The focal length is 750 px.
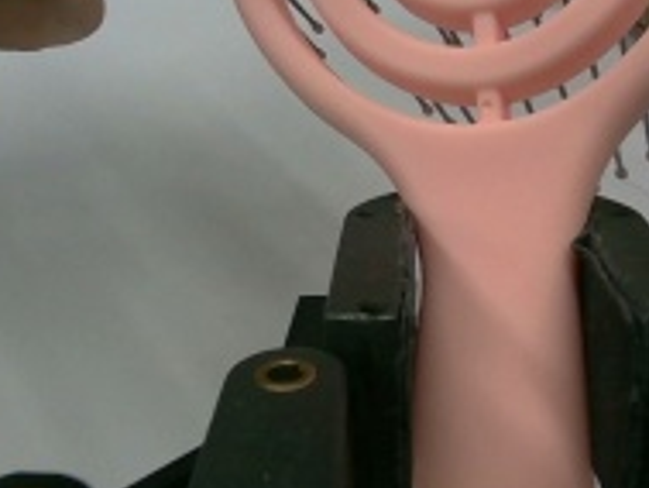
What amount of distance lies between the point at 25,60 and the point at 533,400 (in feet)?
1.03

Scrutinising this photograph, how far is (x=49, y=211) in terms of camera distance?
27.9 cm

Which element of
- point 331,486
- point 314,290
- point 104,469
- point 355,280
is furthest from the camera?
point 314,290

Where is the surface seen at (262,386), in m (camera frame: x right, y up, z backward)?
(-0.005, -0.013, -0.071)

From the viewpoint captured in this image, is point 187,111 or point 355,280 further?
point 187,111

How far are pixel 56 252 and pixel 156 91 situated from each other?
0.270ft

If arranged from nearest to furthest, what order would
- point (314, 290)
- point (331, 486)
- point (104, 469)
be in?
point (331, 486) → point (104, 469) → point (314, 290)

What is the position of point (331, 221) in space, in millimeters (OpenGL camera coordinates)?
(3, 8, -250)

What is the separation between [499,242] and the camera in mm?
90

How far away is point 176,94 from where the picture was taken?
0.31 m

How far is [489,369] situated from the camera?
0.09 m

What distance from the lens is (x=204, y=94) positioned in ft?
1.00

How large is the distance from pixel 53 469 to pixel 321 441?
174mm

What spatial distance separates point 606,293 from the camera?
0.267 ft

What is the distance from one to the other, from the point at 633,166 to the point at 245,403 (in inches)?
8.15

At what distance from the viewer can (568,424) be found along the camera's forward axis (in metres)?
0.09

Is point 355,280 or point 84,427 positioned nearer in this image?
point 355,280

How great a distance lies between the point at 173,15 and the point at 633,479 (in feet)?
1.02

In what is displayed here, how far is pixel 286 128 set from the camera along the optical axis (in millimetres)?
282

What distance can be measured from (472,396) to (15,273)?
0.21 meters

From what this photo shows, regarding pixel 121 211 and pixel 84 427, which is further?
pixel 121 211

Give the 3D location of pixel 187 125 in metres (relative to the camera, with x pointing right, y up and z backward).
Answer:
(-0.052, 0.046, -0.294)

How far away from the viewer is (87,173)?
0.29m
